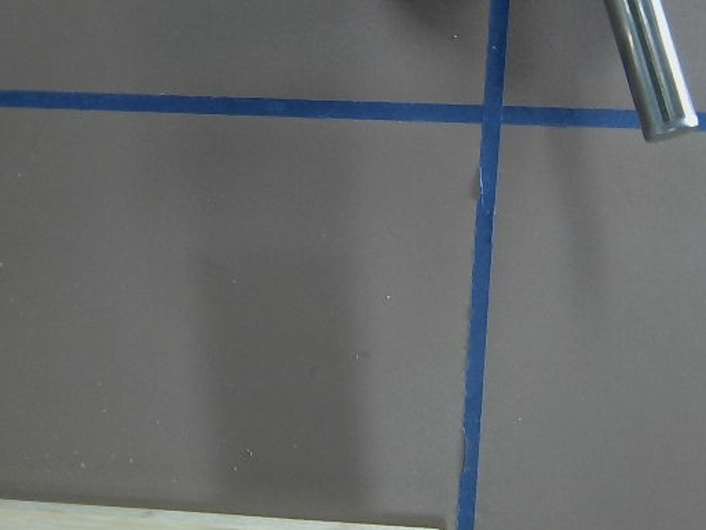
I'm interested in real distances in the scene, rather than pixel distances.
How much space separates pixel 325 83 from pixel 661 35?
0.589 feet

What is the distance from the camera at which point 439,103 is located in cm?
35.0

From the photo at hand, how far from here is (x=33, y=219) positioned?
382 millimetres

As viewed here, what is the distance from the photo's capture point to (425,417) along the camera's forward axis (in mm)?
368

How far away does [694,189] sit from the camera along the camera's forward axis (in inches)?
13.39

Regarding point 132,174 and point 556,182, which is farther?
point 132,174

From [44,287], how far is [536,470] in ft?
1.011

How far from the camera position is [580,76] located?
13.40 inches

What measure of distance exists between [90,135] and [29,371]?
0.486 ft

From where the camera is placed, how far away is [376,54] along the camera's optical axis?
0.351 meters

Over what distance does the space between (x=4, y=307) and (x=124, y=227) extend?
91 mm

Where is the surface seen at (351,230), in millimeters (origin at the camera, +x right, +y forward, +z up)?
(-1, 362, 20)

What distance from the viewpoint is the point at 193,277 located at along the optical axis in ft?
1.230

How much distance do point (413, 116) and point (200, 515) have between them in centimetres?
26.5

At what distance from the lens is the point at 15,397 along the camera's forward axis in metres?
0.394

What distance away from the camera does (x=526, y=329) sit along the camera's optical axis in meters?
0.357

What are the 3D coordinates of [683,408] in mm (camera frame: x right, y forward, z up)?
(183, 352, -79)

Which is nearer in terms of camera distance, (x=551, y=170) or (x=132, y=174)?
(x=551, y=170)

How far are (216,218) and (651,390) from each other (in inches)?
10.39

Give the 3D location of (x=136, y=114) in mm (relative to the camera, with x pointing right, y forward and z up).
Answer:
(-125, 368, 87)
